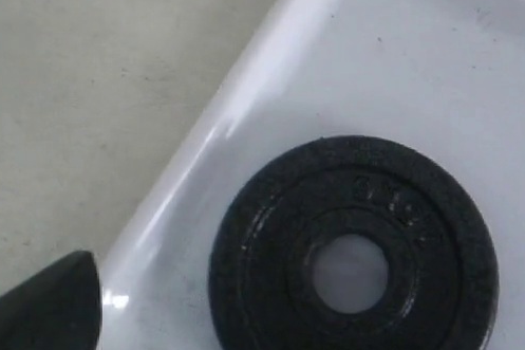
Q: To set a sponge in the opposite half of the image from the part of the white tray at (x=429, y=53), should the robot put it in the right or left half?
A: Left.
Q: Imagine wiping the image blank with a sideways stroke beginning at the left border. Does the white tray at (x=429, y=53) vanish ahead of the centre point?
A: No.
